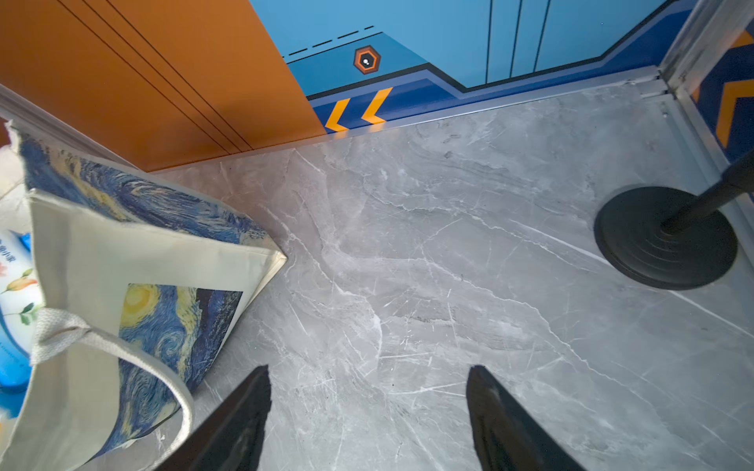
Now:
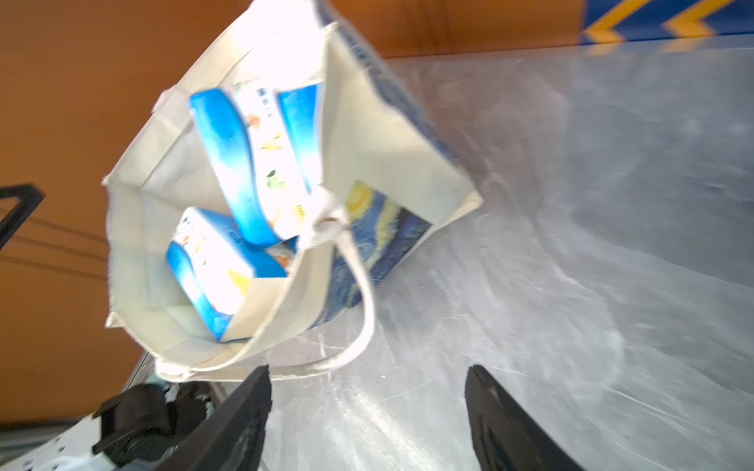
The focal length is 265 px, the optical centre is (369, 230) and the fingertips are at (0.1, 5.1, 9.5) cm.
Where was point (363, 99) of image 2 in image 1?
[101, 224]
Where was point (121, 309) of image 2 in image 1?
out of view
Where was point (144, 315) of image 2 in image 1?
out of view
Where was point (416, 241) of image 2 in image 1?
[233, 311]
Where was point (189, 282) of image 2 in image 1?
out of view
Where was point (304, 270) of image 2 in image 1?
[48, 382]
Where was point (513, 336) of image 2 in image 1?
[323, 353]
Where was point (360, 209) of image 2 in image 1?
[149, 306]
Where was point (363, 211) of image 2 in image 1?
[153, 306]
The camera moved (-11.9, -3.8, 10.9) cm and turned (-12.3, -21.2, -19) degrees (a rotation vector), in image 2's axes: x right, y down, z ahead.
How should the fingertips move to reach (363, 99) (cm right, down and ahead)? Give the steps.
Same point in image 1: (101, 224)
Lens distortion: small
Corrected for the turn = (101, 224) rotated by (12.3, 21.2, 19) degrees = (262, 117)
Disparity in x = 262 - 363 = -101 px
Pixels from centre = 262 - 369 = -107 px
Depth = (focal length × move right - pixels from centre × move ahead) / disparity = (265 × (-11.9) - (-107) × 10.9) / (-101) = (-3153.5 - (-1166.3)) / (-101) = -1987.2 / (-101) = 19.7 cm
Right of the camera ≈ -0.4 cm
Down from the camera ≈ -9.0 cm
From the fingertips = (right, down, depth) - fingertips = (-0.4, -9.0, 19.7) - (0.1, 5.1, 9.5) = (-0.5, -14.1, 10.2) cm
If I closed now, would that point be between the fingertips? no
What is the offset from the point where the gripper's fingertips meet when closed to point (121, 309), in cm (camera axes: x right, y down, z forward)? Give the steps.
Same point in image 1: out of view, so can't triangulate
Depth by eye ≈ 22.6 cm
Right of the camera ≈ -21.2 cm
Down from the camera ≈ 6.3 cm
From the fingertips = (right, down, depth) - fingertips = (-21.2, 6.3, 22.6) - (0.1, 5.1, 9.5) = (-21.3, 1.2, 13.1) cm
If I closed now, would that point be between the fingertips? no
